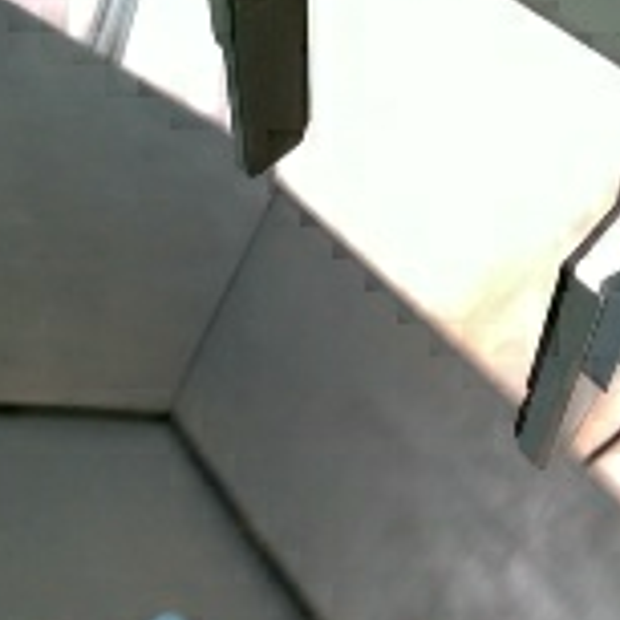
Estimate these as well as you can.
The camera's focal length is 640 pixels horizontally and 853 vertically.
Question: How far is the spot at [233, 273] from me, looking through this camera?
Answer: 58.0 cm

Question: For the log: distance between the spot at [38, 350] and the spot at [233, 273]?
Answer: 19.3 cm

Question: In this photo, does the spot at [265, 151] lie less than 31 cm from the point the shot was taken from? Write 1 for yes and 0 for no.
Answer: 1

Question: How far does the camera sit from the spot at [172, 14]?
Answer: 91.4 cm

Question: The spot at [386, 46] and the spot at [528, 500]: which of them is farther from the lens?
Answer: the spot at [386, 46]

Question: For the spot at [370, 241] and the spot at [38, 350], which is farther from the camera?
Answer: the spot at [370, 241]

